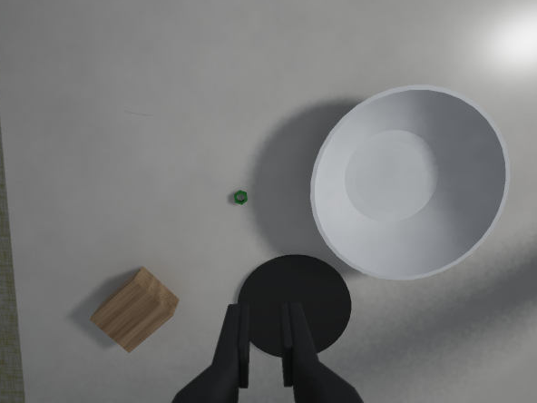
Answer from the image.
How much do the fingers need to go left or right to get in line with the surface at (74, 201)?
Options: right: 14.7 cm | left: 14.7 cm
left: 14.7 cm
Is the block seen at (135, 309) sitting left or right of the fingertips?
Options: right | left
left
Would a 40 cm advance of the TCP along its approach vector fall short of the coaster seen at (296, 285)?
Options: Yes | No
No
